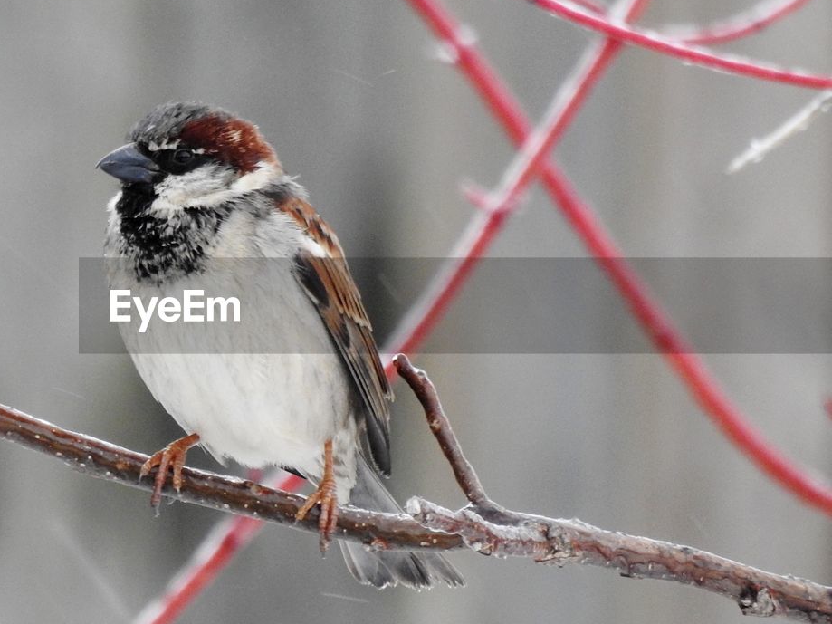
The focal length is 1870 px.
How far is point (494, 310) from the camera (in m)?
0.579
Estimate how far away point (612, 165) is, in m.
0.582
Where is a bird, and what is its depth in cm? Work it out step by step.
Location: (277, 335)
Edges: (145, 117), (388, 582)
Apparent size = √((388 − 145)² + (582 − 117)²) = 525 px
True size ≈ 13.0 cm
Depth = focal length × true size / apparent size = 1870 × 13.0 / 525 = 46.3 cm
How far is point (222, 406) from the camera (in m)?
0.463
